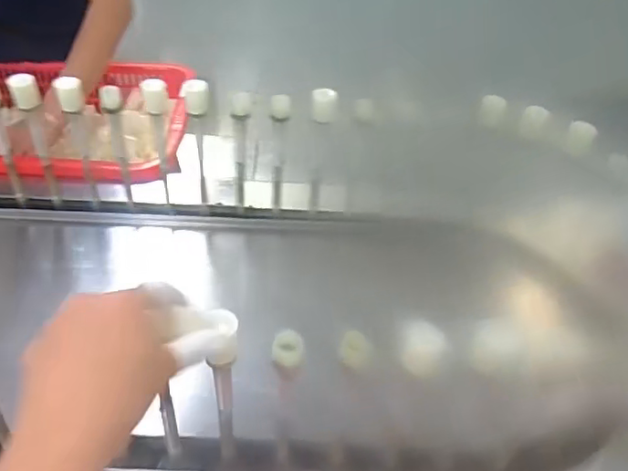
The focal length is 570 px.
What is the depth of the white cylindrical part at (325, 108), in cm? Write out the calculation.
Edge pixels: (325, 88), (325, 123)
Real size ~ 4.2 cm
Size in the image = 123 - 88 = 35 px
Depth = focal length * real size / size in the image = 570 * 4.2 / 35 = 68.4 cm
